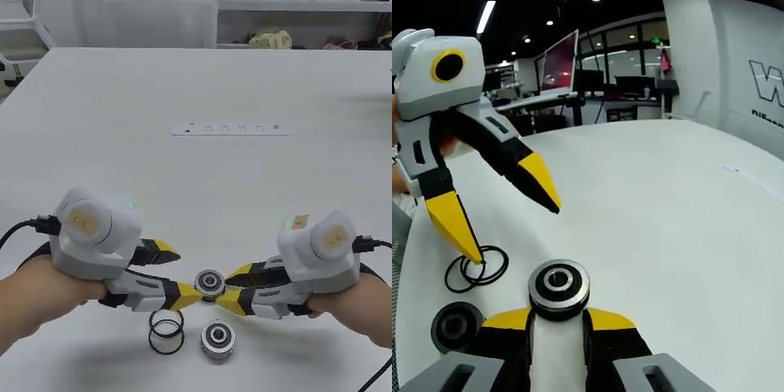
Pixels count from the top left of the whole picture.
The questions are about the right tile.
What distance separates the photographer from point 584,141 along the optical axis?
0.476 m

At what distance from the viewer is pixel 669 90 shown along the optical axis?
194.0cm

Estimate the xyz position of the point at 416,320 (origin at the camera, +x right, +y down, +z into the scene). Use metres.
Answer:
(-0.132, 0.097, 0.090)

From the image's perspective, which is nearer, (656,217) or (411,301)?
(411,301)

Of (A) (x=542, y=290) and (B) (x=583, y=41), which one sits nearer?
(A) (x=542, y=290)

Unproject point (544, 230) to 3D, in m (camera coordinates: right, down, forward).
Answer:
(-0.043, 0.034, 0.193)

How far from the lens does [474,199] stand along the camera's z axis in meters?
0.248

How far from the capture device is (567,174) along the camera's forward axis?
11.96 inches

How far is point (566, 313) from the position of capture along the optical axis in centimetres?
10.9

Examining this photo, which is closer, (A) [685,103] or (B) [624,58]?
(A) [685,103]

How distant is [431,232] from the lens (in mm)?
185

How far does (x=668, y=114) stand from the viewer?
2083mm

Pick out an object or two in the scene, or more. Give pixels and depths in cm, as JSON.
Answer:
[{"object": "wheel", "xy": [558, 286], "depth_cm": 11.7}]

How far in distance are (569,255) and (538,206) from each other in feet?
0.285

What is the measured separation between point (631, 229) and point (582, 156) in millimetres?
221

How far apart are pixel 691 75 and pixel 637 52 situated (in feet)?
5.404

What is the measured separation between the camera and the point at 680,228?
0.640ft

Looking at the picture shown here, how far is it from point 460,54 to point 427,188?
106 mm
